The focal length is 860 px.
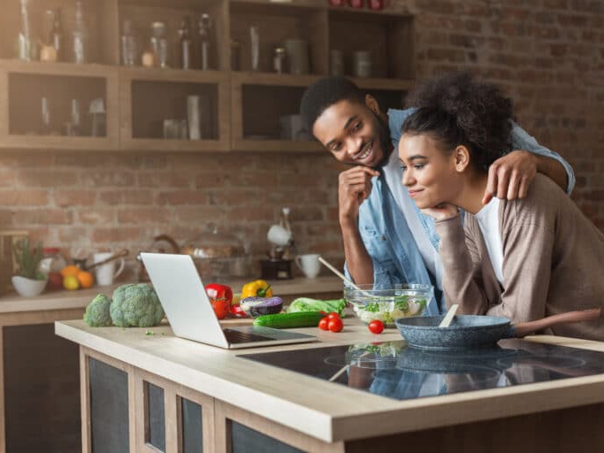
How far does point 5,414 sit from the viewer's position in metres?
3.78

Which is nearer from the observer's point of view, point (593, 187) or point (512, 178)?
point (512, 178)

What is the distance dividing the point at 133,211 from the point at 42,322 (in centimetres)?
97

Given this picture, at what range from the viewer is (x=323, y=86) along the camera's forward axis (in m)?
3.04

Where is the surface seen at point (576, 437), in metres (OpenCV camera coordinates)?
(0.49, 0.38, 1.53)

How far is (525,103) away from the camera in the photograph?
556cm

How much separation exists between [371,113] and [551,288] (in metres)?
1.10

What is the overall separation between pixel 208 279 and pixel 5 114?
48.9 inches

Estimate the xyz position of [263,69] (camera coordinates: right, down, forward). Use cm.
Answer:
(-21, -88, 486)

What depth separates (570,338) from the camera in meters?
2.06

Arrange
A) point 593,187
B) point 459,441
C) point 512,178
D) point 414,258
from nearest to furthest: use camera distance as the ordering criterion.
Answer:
point 459,441
point 512,178
point 414,258
point 593,187

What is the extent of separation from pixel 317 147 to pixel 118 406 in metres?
2.49

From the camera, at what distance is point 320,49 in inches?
185

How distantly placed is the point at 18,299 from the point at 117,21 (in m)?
1.45

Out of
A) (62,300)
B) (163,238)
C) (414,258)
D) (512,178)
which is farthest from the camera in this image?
(163,238)

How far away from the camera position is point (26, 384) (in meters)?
3.85

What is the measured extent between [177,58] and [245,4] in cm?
46

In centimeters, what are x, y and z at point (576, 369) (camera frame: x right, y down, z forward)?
(50, 26, 159)

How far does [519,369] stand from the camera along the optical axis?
5.18ft

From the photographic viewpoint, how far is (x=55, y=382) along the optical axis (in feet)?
12.8

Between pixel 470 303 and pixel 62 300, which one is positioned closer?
pixel 470 303

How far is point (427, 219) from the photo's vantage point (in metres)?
3.00

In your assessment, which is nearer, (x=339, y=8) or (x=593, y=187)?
(x=339, y=8)
